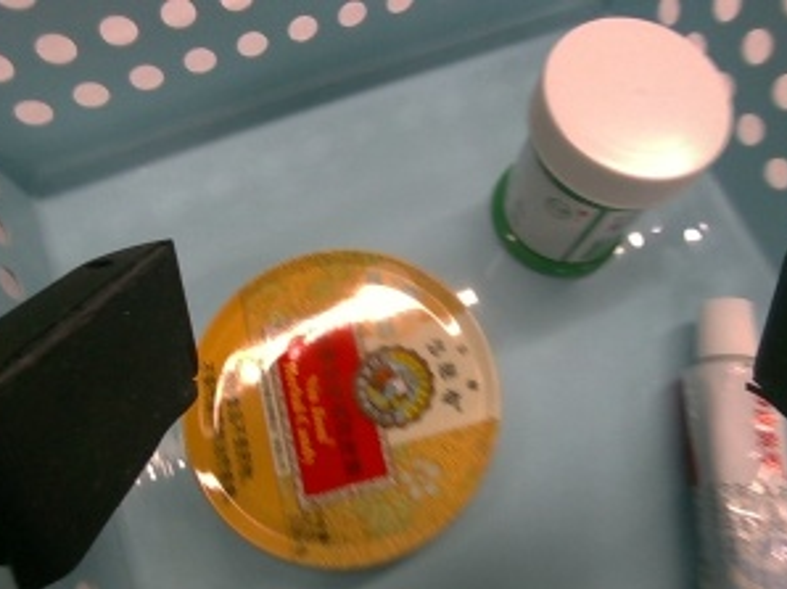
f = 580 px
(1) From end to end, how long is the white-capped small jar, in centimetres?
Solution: 6.4 centimeters
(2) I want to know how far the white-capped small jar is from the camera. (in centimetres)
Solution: 11.6 centimeters
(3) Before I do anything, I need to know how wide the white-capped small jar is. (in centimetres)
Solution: 3.4 centimeters
